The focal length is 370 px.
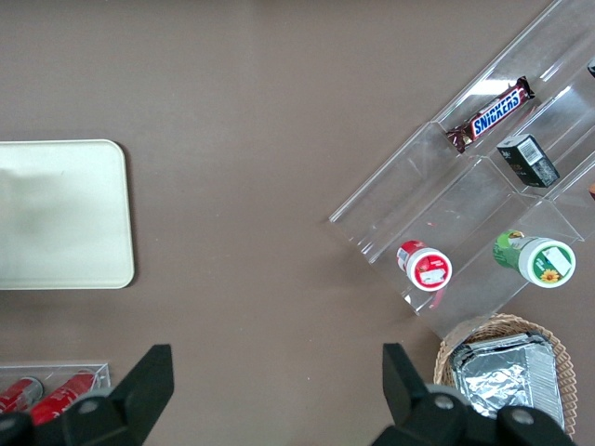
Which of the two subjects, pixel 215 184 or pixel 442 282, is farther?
pixel 215 184

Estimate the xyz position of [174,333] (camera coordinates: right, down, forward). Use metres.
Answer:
(-0.226, 0.198, 0.648)

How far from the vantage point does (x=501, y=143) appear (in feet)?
1.714

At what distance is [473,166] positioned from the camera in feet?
1.903

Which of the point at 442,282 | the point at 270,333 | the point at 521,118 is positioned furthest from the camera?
the point at 270,333

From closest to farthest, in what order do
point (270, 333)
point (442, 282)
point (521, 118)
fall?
1. point (442, 282)
2. point (521, 118)
3. point (270, 333)

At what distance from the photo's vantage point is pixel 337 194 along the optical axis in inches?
23.73

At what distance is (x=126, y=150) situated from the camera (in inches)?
23.72

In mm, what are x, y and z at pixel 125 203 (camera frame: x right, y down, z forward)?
(-295, -27, 613)

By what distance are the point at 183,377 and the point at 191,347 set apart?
69 mm

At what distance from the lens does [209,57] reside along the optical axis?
57.7cm

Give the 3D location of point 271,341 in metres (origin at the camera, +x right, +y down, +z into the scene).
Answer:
(-0.056, 0.212, 0.643)

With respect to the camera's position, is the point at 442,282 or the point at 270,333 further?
the point at 270,333

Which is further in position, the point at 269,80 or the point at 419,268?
the point at 269,80

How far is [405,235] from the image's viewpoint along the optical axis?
1.970 ft

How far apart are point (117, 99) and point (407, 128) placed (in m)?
0.464

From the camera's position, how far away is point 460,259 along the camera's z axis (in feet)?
1.988

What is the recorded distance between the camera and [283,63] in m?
0.575

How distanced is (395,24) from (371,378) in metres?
0.590

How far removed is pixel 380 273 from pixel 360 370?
178 millimetres

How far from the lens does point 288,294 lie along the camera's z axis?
0.628 metres

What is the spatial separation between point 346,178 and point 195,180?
0.246 metres

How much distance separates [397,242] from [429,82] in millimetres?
255
